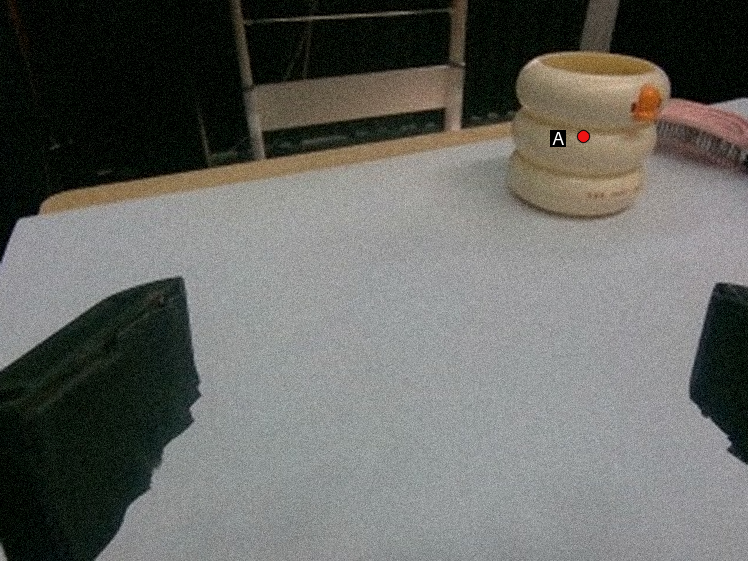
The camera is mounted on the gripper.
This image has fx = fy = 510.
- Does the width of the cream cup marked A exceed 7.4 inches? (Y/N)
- N.
